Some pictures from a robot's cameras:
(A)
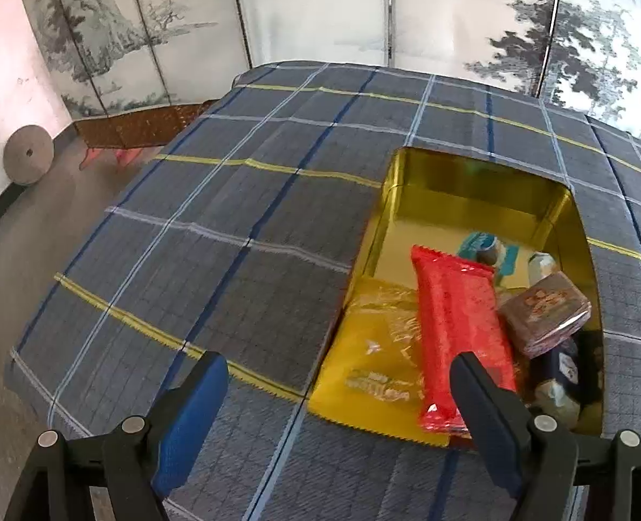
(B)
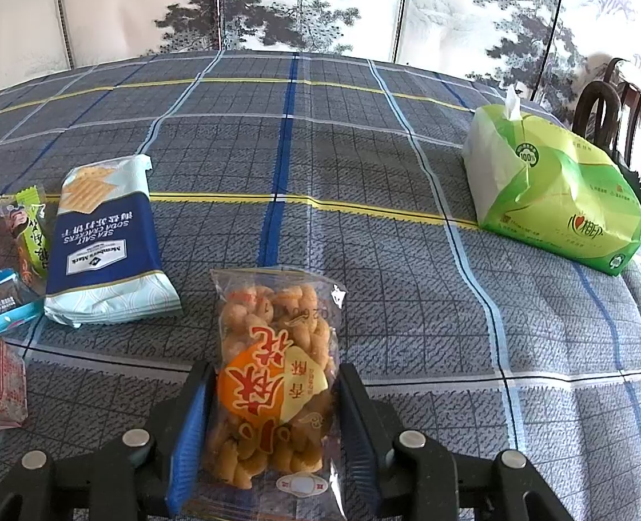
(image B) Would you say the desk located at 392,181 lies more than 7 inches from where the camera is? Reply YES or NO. YES
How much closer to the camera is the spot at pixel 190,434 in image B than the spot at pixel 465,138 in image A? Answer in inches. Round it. 12 inches
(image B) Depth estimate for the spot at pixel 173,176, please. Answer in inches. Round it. About 8 inches
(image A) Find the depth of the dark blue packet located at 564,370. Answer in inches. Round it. About 6 inches
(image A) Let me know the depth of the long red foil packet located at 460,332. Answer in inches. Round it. About 6 inches
